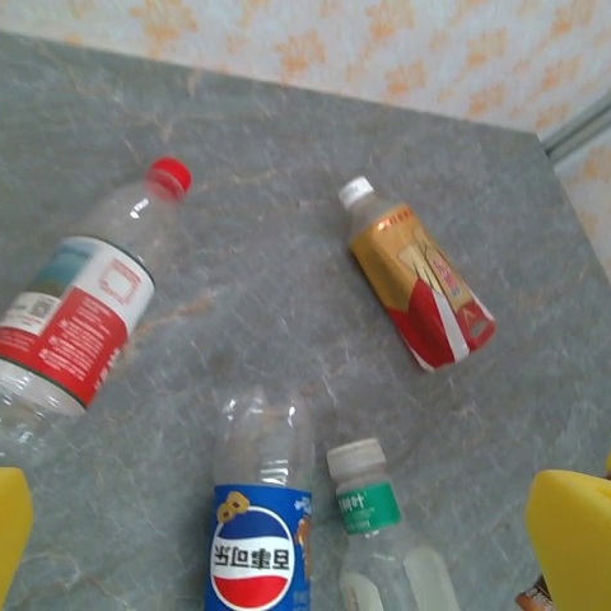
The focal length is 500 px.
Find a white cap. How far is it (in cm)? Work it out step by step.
Pixel: (358, 187)
Edges: (340, 200), (369, 181)
Apparent size = √((369 - 340)² + (200 - 181)²) = 35 px
Actual size ≈ 3.0 cm
Distance from the camera = focal length × actual size / apparent size = 500 × 3.0 / 35 = 42.9 cm
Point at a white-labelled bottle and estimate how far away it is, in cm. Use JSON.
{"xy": [32, 378], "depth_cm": 25.6}
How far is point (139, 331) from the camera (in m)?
0.35
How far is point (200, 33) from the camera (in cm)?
45.8
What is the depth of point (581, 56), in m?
0.61
